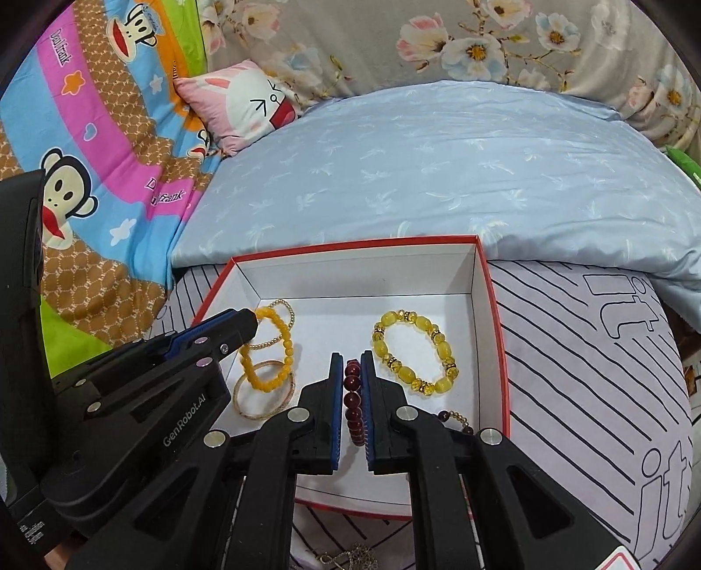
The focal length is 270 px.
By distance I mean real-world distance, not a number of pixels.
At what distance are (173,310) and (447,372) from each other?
35.8cm

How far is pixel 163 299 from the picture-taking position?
36.4cm

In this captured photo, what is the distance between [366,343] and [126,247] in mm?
443

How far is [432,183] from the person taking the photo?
30.4 cm

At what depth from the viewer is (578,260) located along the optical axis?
0.20 metres

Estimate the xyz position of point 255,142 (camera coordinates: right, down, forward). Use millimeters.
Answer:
(-295, -467, 701)

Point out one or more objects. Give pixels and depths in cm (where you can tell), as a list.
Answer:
- chunky yellow bead bracelet (416,355)
- red-rimmed white box (483,274): 17.0 cm
- thin gold bead bracelet (274,340)
- chain necklace (351,559)
- gold bangle (263,395)
- dark red beaded bracelet (353,395)

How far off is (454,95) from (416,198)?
2.042ft

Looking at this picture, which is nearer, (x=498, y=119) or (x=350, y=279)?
(x=350, y=279)

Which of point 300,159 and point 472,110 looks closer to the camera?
point 300,159

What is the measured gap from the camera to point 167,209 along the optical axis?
1.386 ft

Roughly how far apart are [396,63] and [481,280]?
0.90 m

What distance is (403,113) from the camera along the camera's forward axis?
55.9cm

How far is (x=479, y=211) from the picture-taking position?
0.801 ft

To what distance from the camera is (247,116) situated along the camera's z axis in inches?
25.70

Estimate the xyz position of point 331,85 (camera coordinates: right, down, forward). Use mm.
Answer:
(-72, -751, 758)

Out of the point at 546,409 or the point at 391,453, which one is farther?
the point at 546,409

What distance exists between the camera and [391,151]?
0.40 meters
